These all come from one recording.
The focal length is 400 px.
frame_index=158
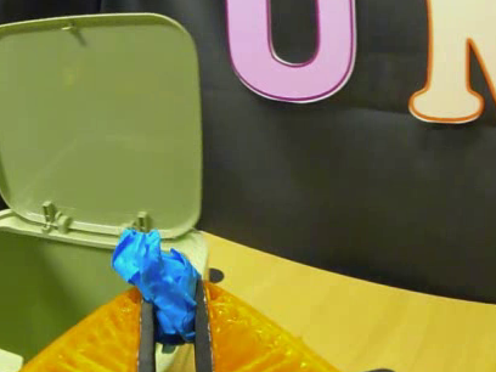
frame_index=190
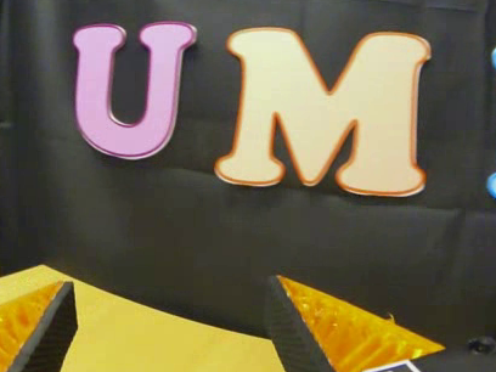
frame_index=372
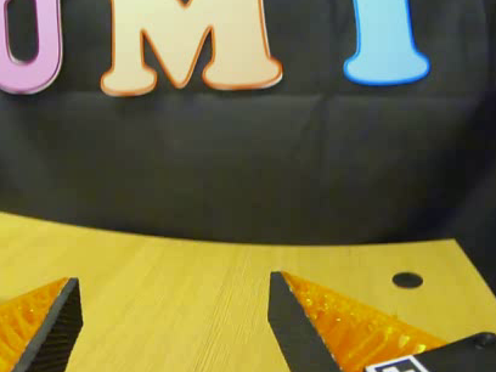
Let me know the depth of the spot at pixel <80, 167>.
Roughly 712 mm from the viewpoint.

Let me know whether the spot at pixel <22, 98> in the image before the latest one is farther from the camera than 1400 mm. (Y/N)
N.

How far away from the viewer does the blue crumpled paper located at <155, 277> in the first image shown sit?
132 mm, roughly.

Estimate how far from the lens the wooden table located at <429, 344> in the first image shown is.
Roughly 439 mm from the viewpoint.

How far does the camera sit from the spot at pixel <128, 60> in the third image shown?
It's 627 mm away.

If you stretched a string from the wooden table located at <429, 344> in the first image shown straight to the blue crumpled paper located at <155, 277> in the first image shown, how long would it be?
I get 455 mm.

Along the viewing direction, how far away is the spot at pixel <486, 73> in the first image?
Looks like 456 mm.

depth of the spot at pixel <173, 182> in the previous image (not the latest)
647 mm, roughly.

